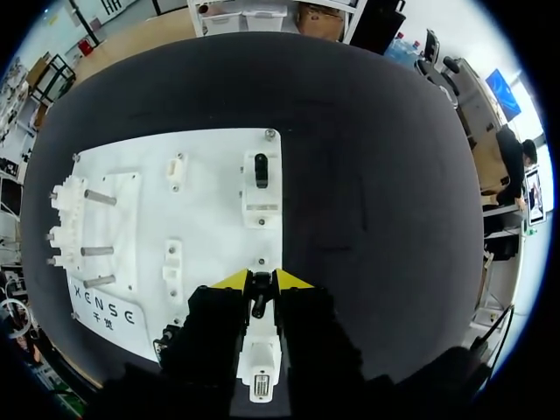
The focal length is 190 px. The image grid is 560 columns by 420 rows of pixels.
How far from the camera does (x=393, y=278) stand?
158 mm

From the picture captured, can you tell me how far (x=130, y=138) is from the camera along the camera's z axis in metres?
0.167

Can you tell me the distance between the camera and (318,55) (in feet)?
0.672

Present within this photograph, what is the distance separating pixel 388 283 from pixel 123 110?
0.398 m

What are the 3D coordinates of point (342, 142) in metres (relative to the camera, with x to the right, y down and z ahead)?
(0.078, -0.066, 0.179)

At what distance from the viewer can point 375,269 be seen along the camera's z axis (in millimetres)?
159

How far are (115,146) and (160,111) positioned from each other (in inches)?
2.75

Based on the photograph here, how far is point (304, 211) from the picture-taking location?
16.4 centimetres

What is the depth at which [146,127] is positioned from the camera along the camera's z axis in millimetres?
170

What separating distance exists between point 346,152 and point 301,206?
0.255 ft

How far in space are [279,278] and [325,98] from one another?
0.201 meters

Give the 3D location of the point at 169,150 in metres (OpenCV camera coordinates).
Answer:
(-0.099, -0.053, 0.158)

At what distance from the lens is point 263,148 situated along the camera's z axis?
0.530 feet

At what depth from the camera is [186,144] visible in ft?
0.525

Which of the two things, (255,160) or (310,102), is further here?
(310,102)

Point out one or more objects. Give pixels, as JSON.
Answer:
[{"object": "black plug", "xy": [258, 303]}]

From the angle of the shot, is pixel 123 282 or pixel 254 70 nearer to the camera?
pixel 123 282

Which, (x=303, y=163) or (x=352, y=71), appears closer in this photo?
(x=303, y=163)
